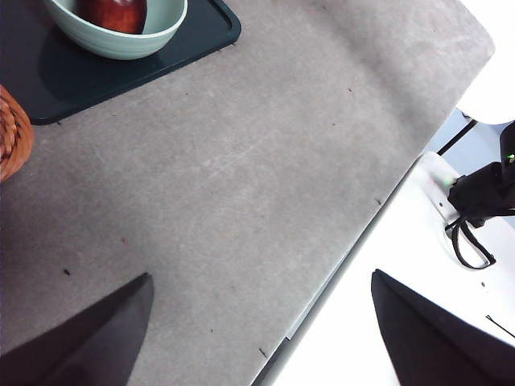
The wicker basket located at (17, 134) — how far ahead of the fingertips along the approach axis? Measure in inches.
4.5 in.
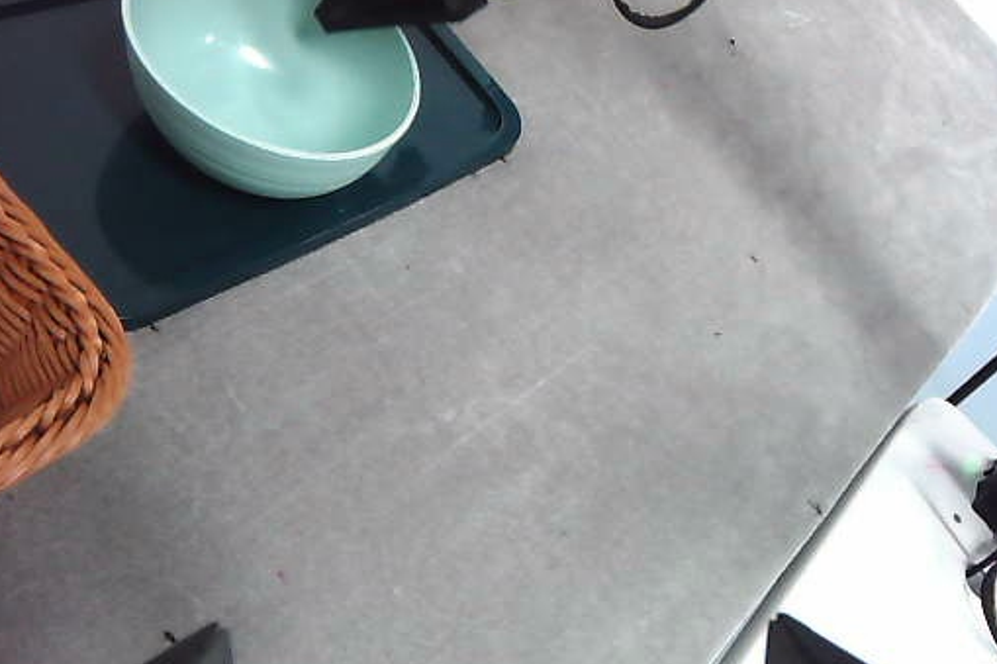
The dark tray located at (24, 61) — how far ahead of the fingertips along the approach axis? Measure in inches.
11.9 in.
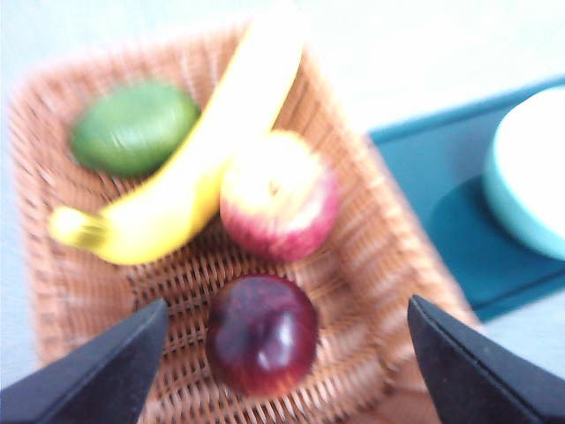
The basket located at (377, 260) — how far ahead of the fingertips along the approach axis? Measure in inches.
4.2 in.
